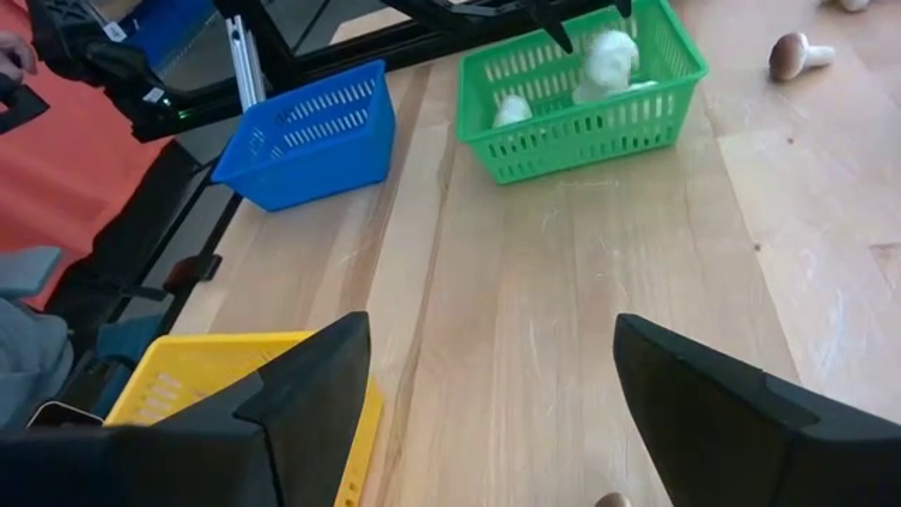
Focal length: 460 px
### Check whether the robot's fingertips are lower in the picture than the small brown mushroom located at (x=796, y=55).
Yes.

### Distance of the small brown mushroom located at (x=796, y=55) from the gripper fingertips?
Straight-line range from the fingertips to the small brown mushroom located at (x=796, y=55): 0.316 m.

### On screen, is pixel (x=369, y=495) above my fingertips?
No.

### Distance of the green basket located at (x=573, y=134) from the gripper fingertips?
Straight-line range from the fingertips to the green basket located at (x=573, y=134): 0.218 m.

